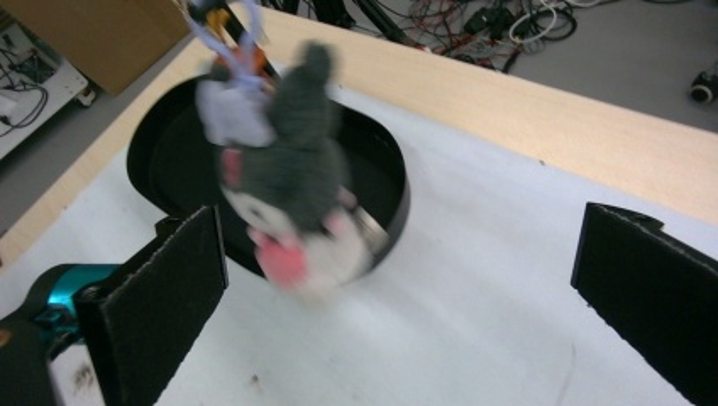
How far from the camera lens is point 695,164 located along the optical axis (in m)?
0.245

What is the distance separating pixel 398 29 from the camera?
4.057ft

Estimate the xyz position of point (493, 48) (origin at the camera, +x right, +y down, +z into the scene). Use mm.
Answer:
(432, -497, 1167)

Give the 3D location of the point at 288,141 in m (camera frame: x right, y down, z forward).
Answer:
(-0.033, -0.029, 0.172)

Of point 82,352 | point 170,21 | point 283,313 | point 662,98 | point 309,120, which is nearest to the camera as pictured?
point 309,120

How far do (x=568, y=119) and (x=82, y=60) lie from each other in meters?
1.760

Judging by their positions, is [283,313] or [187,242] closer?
[187,242]

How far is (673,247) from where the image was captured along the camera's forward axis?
2.62 inches

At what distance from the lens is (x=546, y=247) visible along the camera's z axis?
0.244m

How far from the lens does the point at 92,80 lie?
160.3cm

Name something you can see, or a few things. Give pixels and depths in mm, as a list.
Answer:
- plush toy (292, 193): 178 mm

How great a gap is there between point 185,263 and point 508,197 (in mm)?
241

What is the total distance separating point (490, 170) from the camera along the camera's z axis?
280 millimetres

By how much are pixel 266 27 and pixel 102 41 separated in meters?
1.385

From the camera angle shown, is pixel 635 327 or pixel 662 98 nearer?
pixel 635 327

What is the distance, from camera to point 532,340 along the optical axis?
0.223 m

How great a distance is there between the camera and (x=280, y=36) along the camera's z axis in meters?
0.455

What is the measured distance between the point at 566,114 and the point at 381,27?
1077 mm
